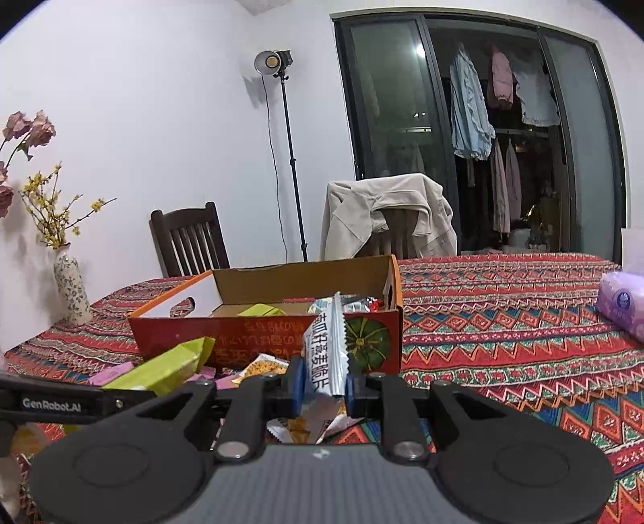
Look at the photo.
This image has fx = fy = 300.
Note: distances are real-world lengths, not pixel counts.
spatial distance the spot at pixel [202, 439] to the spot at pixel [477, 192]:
3.40 metres
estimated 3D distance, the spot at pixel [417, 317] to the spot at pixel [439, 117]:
1.89 metres
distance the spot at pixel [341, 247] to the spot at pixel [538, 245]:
3.18 metres
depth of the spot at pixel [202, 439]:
0.07 metres
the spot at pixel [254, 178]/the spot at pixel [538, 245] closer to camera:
the spot at pixel [254, 178]
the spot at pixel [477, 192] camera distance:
2.80 metres
